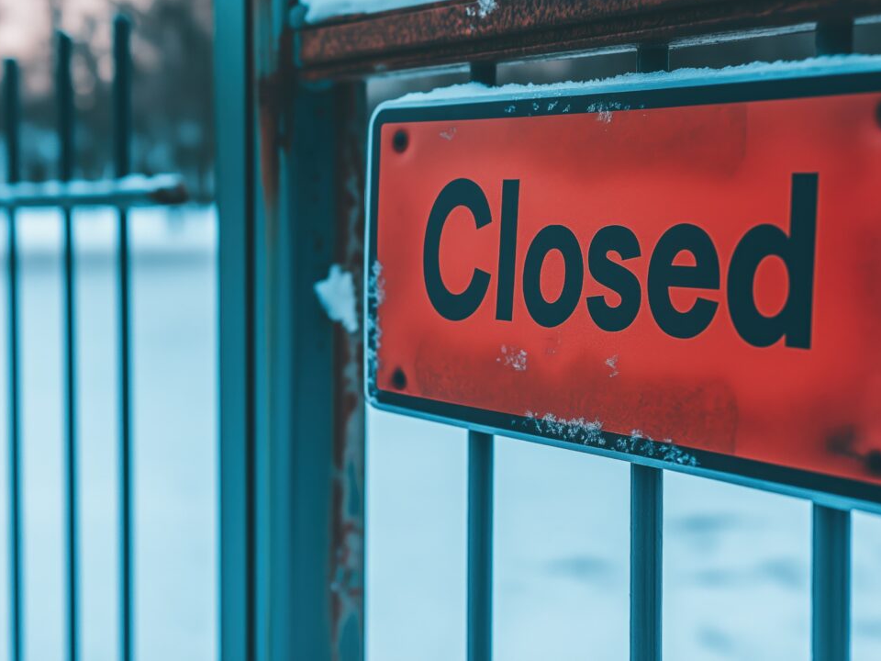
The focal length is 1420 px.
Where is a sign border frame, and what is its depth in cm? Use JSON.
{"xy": [706, 95], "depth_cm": 107.4}
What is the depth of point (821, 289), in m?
1.02
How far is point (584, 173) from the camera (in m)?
1.15
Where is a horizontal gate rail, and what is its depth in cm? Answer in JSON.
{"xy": [43, 196], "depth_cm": 192.0}
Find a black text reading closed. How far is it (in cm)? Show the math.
Position in the image: (624, 276)
Edge pixels: (423, 255), (810, 280)
Size in the image = √((810 − 423)² + (280 − 255)²) = 388 px
True size ≈ 30.1 cm
Depth = focal length × true size / size in the image = 1420 × 30.1 / 388 = 110.2 cm
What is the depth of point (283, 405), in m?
1.48
